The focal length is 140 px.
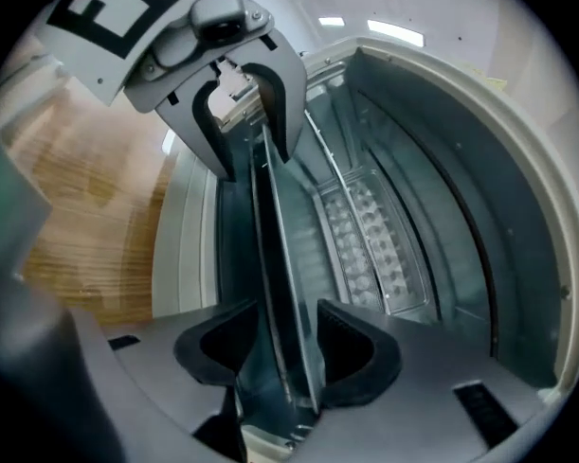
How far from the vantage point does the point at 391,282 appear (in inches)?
8.52

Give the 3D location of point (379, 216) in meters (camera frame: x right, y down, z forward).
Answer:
(0.175, -0.030, 0.252)

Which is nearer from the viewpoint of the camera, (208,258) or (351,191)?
(208,258)

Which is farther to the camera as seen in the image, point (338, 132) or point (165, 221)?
point (338, 132)

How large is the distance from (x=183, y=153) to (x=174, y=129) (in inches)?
1.89

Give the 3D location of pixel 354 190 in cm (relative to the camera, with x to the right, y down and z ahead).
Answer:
(14.1, -8.8, 28.8)

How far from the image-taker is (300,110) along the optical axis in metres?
0.090

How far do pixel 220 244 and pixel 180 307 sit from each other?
0.197ft

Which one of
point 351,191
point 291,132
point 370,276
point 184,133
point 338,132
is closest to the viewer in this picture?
point 184,133

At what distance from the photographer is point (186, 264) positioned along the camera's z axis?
8.9cm

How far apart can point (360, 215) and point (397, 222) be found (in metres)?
0.073

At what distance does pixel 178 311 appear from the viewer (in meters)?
0.072

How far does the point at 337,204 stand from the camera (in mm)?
300

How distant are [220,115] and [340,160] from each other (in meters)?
0.215

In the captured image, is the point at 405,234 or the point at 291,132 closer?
the point at 291,132

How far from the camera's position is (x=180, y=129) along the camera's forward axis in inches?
2.87

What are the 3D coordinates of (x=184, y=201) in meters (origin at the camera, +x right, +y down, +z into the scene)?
(-0.088, -0.025, 0.103)

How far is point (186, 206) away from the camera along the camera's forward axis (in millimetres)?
103

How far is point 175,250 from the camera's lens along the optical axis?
0.282ft

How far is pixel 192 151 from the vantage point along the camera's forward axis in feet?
0.294

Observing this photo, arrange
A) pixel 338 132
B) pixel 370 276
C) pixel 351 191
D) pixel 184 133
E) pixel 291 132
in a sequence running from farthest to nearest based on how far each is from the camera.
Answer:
1. pixel 351 191
2. pixel 370 276
3. pixel 338 132
4. pixel 291 132
5. pixel 184 133

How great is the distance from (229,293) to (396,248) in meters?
0.271

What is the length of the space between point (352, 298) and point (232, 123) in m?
0.315
